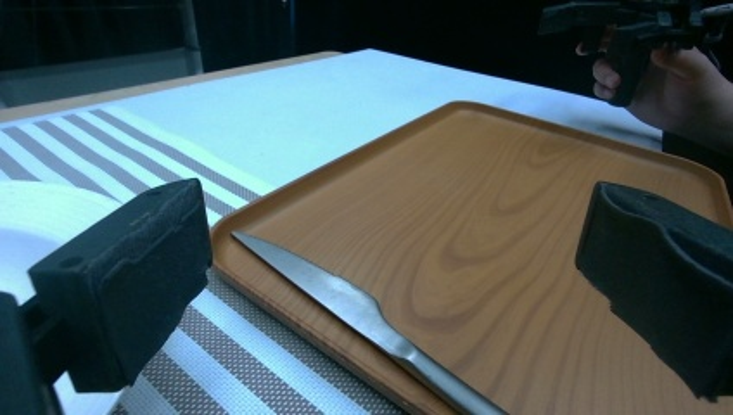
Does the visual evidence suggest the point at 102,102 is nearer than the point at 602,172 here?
No

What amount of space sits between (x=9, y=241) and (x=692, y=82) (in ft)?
1.736

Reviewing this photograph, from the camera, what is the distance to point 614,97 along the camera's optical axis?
397 millimetres

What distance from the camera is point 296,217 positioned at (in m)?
0.248

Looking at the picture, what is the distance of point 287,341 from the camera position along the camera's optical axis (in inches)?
6.73

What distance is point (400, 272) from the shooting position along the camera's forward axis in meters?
0.213

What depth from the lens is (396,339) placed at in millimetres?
172

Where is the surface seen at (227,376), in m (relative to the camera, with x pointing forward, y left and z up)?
(0.154, 0.058, -0.070)

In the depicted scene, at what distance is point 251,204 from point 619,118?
20.27 inches

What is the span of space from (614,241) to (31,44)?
204.9 centimetres

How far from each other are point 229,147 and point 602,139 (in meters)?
0.381

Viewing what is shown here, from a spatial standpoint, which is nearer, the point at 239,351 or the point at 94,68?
the point at 239,351

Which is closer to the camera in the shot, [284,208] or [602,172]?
[284,208]

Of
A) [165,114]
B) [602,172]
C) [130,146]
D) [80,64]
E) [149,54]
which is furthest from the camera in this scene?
[149,54]

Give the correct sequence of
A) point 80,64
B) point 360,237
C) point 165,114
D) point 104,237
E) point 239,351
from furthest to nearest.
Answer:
point 80,64
point 165,114
point 360,237
point 239,351
point 104,237

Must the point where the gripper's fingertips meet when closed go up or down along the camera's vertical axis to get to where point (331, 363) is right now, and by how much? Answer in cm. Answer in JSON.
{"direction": "down", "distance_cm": 6.6}

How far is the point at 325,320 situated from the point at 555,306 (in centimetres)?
12.4

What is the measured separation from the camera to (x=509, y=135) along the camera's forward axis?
0.403 metres

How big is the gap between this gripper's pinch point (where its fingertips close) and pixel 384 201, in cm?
16.2

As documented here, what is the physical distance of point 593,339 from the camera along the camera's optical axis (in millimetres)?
185

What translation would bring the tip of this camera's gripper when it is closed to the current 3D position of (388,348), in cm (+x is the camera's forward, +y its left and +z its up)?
(5.6, 0.0, -6.1)

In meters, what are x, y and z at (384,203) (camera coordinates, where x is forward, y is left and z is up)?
(0.272, -0.013, 0.003)

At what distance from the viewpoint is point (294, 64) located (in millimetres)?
595

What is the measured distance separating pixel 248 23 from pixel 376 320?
2436 millimetres

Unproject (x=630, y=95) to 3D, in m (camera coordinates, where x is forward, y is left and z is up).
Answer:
(0.389, -0.275, 0.117)

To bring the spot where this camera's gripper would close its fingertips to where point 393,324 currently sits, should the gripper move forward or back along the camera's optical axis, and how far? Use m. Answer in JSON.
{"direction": "forward", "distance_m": 0.070}

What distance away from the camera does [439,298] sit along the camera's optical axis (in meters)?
0.199
